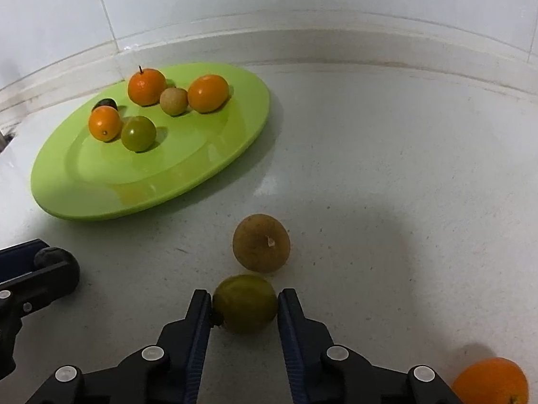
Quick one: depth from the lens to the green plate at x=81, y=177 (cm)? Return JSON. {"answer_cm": 21.3}
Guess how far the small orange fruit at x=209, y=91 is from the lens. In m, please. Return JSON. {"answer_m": 0.227}
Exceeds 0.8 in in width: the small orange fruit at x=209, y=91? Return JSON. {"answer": true}
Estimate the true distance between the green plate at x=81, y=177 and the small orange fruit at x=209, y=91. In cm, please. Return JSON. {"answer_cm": 12.6}
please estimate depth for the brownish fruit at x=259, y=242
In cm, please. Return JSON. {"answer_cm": 13.3}
